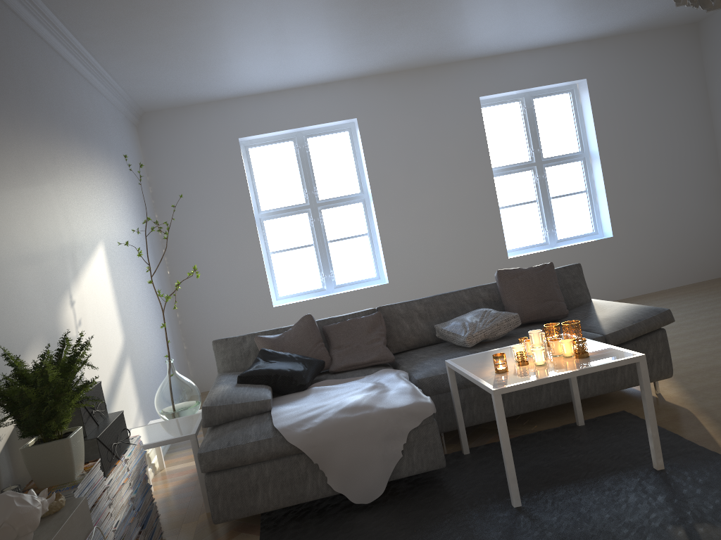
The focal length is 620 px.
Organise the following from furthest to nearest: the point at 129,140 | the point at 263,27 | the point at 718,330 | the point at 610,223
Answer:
the point at 610,223 > the point at 129,140 > the point at 718,330 > the point at 263,27

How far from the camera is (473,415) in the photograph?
11.0ft

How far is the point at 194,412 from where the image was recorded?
3.76 m

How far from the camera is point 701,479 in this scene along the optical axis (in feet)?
8.16

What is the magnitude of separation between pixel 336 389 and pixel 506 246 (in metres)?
4.07

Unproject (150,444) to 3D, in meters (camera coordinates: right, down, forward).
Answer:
(-1.04, 0.81, 3.08)

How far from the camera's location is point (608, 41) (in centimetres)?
665

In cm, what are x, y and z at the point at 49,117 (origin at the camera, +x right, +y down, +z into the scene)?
(-170, -89, 342)

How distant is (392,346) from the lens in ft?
13.4

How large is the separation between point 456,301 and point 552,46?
3.77 meters

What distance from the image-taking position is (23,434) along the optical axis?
2128 millimetres

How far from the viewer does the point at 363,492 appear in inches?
110

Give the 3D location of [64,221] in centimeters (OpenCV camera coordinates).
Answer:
(-157, -31, 330)

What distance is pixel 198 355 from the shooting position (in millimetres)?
6197

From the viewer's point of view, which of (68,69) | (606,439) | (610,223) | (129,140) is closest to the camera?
(606,439)

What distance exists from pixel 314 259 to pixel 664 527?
4766mm

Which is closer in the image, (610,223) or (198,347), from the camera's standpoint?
(198,347)

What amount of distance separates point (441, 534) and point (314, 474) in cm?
64

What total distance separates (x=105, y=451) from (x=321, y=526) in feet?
3.17

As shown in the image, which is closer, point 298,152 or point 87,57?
point 87,57

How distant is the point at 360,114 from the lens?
6.32 meters

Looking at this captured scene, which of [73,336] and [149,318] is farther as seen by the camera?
[149,318]

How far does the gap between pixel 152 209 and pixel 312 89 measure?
1973 mm
